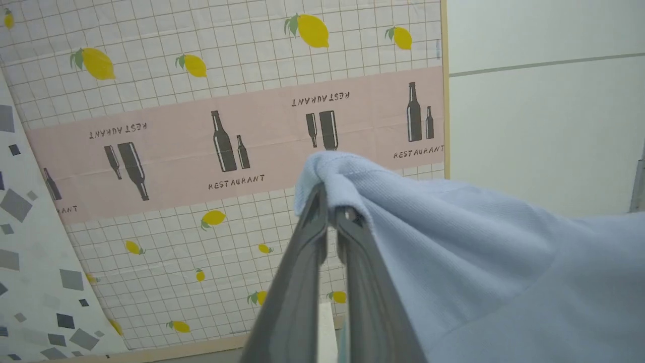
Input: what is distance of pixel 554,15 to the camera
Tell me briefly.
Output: Estimated at 919 mm.
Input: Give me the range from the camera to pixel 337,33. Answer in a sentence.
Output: It's roughly 695 mm from the lens.
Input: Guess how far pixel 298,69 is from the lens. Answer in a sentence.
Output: Its depth is about 706 mm.
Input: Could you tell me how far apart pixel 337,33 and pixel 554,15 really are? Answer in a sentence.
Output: It's about 941 mm.
